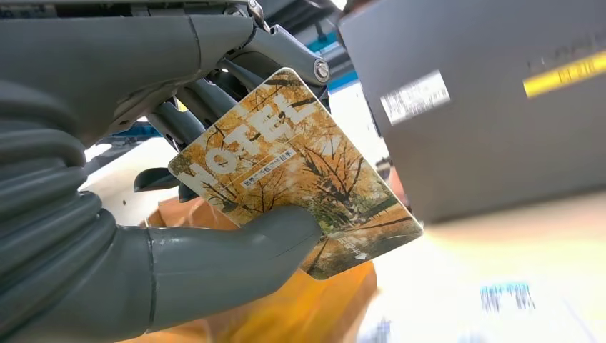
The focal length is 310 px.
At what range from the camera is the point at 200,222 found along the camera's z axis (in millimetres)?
237

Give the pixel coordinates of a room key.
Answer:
[296, 194]

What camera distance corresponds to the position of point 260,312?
139 millimetres
